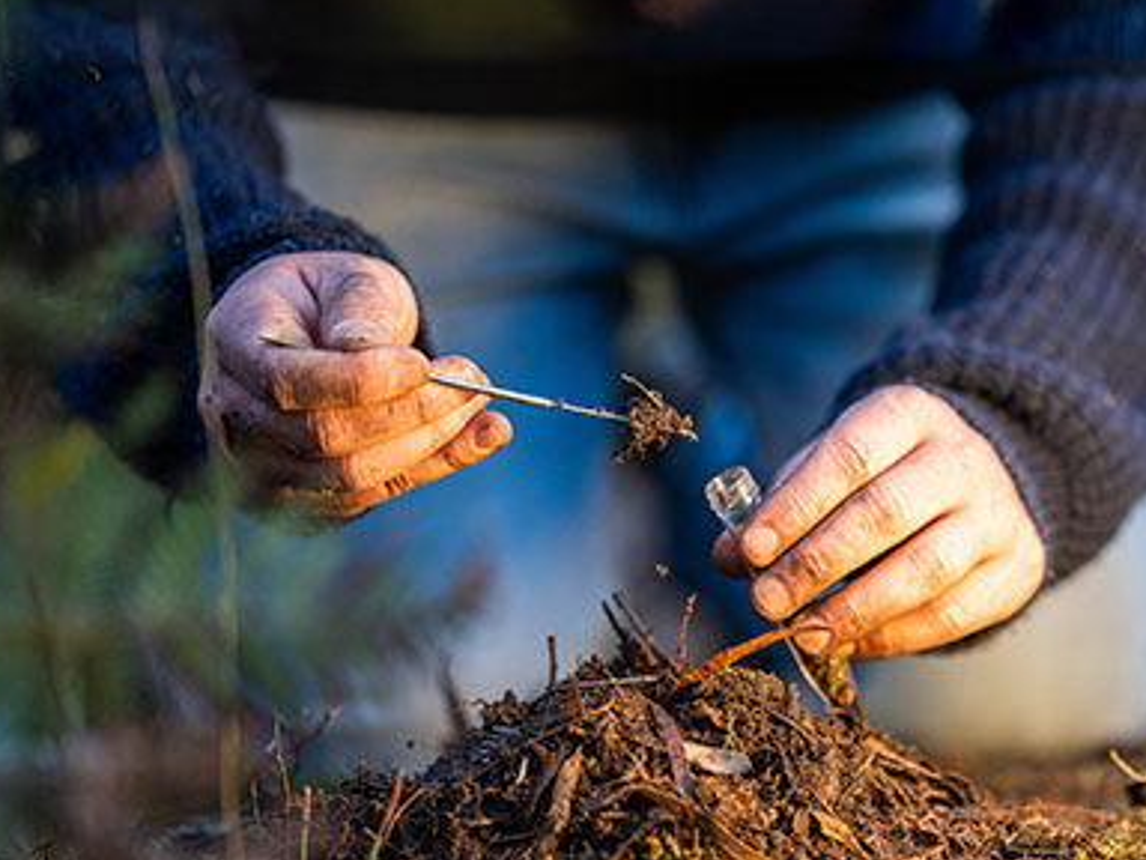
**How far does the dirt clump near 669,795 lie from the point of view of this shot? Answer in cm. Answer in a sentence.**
The dirt clump near 669,795 is at a depth of 85.3 cm.

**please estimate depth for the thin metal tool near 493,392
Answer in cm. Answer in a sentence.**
The thin metal tool near 493,392 is at a depth of 88.4 cm.

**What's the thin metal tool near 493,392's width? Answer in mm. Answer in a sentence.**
The real-world width of the thin metal tool near 493,392 is close to 3 mm.

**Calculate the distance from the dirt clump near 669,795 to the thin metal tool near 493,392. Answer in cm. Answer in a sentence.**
The segment joining the dirt clump near 669,795 and the thin metal tool near 493,392 has a length of 15.4 cm.

